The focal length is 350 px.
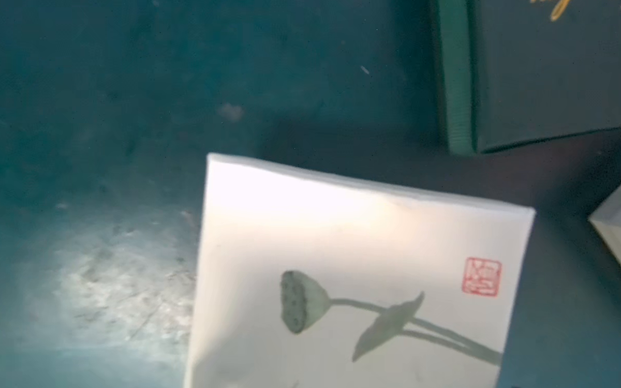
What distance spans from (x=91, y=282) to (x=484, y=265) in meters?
0.13

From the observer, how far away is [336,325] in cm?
9.4

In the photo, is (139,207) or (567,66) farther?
(139,207)

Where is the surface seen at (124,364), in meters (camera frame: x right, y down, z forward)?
(-0.070, 0.061, 0.134)

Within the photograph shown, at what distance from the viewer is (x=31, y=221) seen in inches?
5.12

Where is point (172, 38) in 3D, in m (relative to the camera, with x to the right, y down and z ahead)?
(-0.048, -0.050, 0.131)

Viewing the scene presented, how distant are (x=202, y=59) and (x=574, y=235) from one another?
16.5cm

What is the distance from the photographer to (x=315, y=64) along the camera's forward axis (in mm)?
134

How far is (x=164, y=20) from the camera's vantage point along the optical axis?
0.13 m

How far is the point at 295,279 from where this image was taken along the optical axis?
0.310ft

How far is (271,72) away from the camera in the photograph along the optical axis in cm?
13.3

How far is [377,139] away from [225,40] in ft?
0.21

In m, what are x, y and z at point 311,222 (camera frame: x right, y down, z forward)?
(0.001, 0.007, 0.094)

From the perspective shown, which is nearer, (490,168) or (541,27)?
(541,27)

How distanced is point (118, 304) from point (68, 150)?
5.4cm

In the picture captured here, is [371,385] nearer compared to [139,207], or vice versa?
[371,385]

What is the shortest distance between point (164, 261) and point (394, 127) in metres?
0.10

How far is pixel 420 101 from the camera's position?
0.449ft

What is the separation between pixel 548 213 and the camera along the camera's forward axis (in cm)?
14.2

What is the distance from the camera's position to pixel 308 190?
9.3 cm

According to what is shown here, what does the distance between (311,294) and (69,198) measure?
3.78 inches
